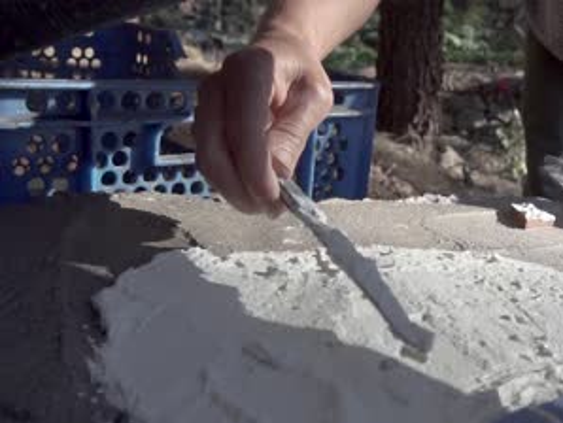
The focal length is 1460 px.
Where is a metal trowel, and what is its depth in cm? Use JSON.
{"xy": [358, 270], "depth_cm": 85.6}
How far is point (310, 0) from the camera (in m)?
1.05
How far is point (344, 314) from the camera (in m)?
0.92
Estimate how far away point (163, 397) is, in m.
0.86
